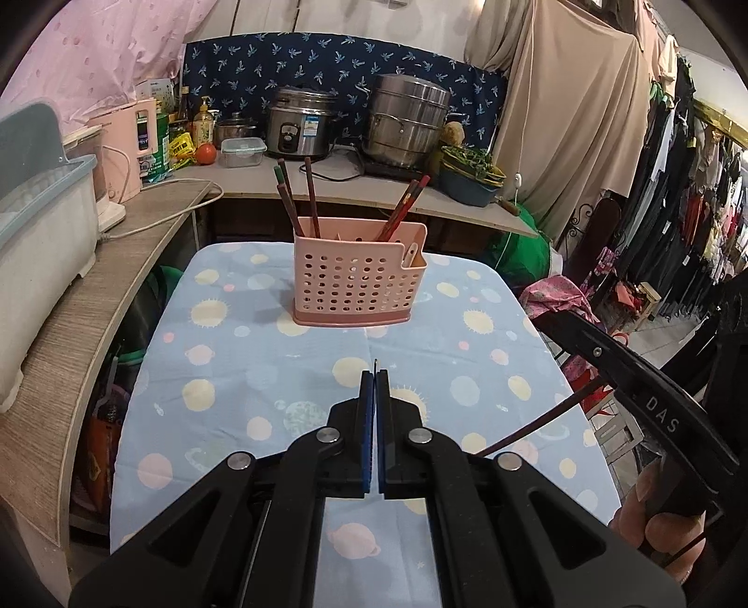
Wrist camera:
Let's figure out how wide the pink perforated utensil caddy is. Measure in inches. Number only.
7.0

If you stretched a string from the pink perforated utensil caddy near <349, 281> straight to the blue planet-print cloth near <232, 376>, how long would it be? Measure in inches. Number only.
7.8

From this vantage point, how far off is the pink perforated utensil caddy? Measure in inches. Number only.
14.9

